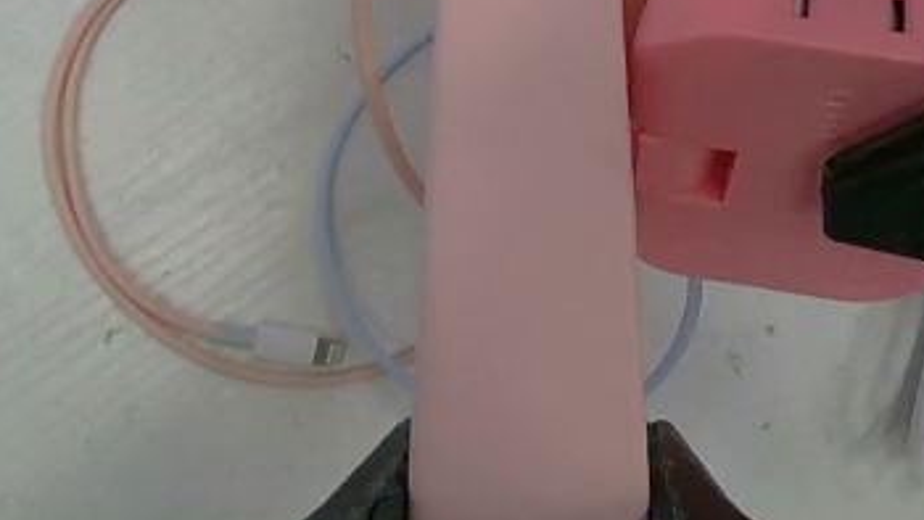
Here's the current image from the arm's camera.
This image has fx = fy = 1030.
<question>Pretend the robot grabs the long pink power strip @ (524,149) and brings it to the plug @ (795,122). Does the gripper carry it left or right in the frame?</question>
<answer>right</answer>
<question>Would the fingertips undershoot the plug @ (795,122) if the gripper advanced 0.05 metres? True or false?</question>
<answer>false</answer>
